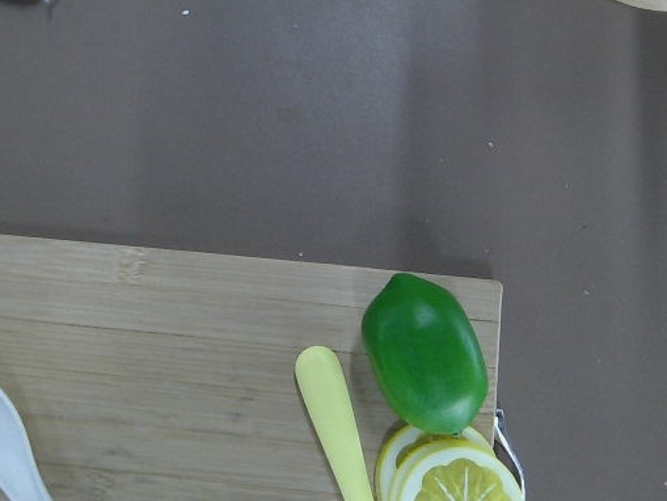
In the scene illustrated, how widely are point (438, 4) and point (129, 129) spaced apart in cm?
18.4

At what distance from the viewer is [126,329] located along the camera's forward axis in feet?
0.98

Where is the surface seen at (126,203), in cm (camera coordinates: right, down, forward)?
(-11.1, -2.5, 32.0)

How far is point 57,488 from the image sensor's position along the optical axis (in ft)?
0.96

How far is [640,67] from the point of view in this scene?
33.5 cm

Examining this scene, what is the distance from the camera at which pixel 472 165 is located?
0.33m

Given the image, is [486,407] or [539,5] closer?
[486,407]

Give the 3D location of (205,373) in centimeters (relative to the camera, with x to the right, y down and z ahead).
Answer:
(-6.3, 6.0, 29.9)

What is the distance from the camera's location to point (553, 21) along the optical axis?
1.101ft

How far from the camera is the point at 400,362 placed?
258 millimetres

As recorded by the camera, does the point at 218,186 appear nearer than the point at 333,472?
No

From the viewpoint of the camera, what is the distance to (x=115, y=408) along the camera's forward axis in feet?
0.97

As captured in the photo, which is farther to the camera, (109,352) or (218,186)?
(218,186)

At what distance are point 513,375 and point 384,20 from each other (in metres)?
0.20

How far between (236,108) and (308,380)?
0.15 metres

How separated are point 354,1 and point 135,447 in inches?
10.28

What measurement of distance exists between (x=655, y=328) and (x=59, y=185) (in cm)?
32.3

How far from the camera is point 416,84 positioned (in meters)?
0.33

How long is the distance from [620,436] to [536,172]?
0.14m

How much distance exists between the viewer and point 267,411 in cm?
29.8

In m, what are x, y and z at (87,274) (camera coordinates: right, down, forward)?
(-0.125, 0.012, 0.302)
